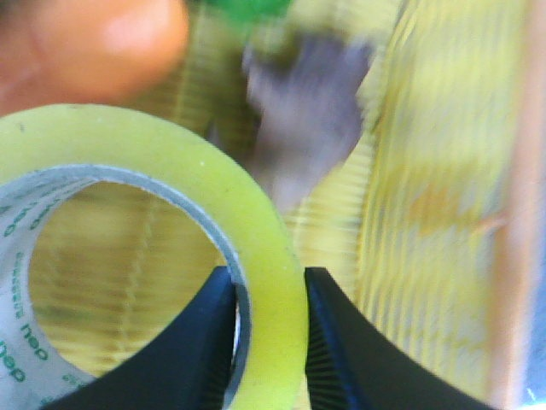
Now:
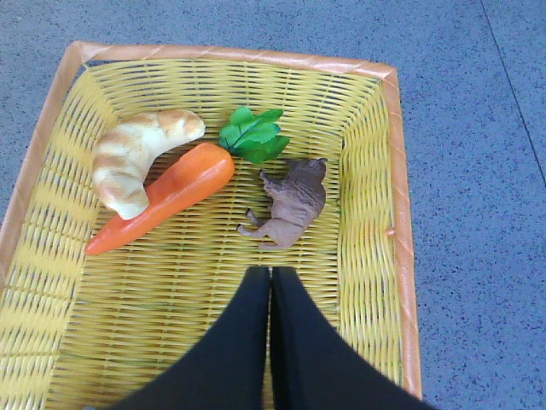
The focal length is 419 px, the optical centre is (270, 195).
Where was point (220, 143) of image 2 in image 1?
out of view
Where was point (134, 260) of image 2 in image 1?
out of view
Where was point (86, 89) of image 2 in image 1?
out of view
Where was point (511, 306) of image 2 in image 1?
out of view
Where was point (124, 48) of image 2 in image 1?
out of view
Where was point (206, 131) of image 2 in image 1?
out of view
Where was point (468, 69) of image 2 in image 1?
out of view
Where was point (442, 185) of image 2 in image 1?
hidden
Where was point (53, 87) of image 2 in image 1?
out of view
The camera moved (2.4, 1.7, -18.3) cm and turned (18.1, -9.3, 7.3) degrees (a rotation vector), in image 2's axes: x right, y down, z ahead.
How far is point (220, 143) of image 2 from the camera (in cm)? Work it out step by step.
In image 1: out of view, so can't triangulate
Depth ≈ 37.3 cm
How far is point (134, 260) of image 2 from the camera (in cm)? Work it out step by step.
In image 1: out of view, so can't triangulate
Depth ≈ 35.6 cm
